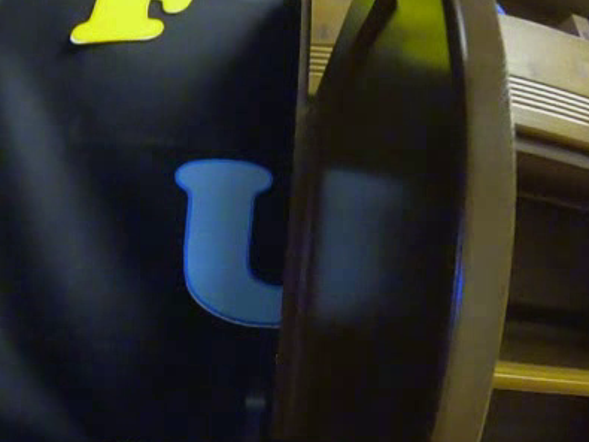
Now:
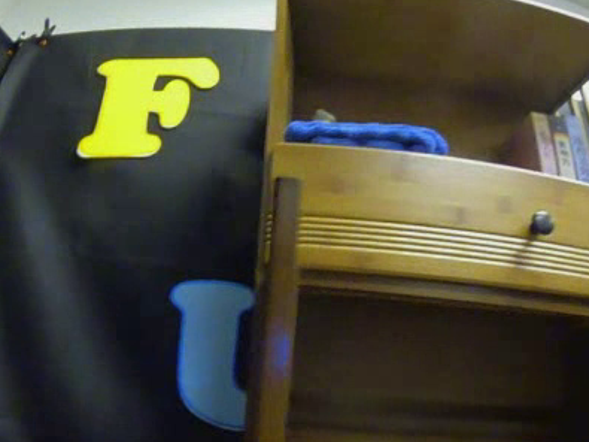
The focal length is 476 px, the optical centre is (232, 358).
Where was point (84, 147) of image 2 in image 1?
[78, 33]
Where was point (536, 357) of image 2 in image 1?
[582, 260]
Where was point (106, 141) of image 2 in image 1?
[103, 26]
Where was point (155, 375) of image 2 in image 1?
[159, 267]
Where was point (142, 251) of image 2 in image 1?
[144, 133]
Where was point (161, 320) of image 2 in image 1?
[166, 203]
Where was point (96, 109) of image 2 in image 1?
[92, 0]
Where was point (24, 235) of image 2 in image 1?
[10, 124]
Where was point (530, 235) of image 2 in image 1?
out of view
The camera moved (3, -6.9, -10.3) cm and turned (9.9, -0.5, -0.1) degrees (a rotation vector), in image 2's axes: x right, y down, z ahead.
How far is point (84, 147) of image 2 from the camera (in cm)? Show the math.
Match in image 1: (78, 33)
Lens distortion: too large to triangulate
Depth ≈ 89.7 cm
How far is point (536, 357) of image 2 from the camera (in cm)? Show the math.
Match in image 1: (582, 260)
Lens distortion: too large to triangulate
Depth ≈ 71.0 cm
